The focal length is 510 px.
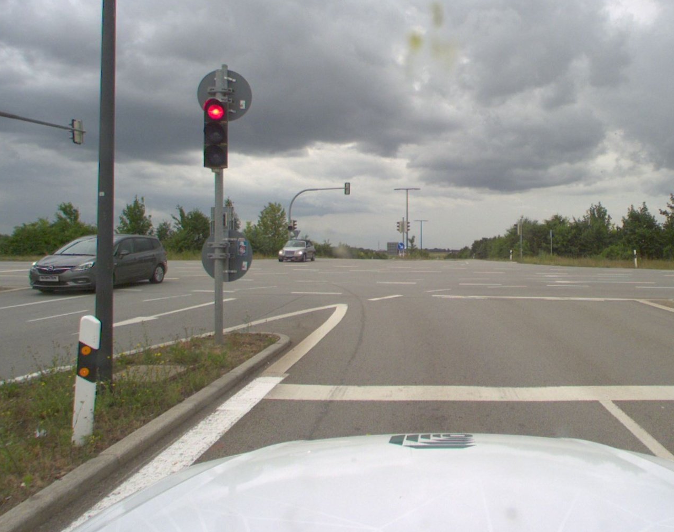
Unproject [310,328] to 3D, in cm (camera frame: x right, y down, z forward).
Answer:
(-37, 105, 906)

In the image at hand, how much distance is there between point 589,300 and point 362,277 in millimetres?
9695

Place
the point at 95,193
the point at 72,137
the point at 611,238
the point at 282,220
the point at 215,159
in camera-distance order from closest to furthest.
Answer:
the point at 95,193 < the point at 215,159 < the point at 72,137 < the point at 611,238 < the point at 282,220

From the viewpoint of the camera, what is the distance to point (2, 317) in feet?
38.5

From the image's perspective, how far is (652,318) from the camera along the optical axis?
931 cm

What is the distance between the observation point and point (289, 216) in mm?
45728

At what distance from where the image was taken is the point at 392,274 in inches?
882

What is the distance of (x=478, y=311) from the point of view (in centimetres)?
1083

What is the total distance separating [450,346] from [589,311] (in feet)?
15.9

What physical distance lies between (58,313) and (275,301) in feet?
14.3

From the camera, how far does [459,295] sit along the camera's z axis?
45.2ft

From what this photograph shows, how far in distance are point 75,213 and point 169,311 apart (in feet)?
124

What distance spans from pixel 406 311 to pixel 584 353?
4.84m

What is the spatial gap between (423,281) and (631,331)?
1065 centimetres

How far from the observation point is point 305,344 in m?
7.69

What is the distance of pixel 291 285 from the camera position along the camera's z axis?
17.5 metres

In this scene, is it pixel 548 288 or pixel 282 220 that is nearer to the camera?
pixel 548 288

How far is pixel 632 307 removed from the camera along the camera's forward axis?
10906 millimetres

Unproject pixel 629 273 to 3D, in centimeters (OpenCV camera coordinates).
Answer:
(1419, 39, 2271)

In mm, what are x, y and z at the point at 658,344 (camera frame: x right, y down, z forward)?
(4706, 1146, 6825)

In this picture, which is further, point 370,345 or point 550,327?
point 550,327

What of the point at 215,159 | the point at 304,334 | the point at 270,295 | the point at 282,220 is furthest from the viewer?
the point at 282,220

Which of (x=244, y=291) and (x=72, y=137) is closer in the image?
(x=244, y=291)
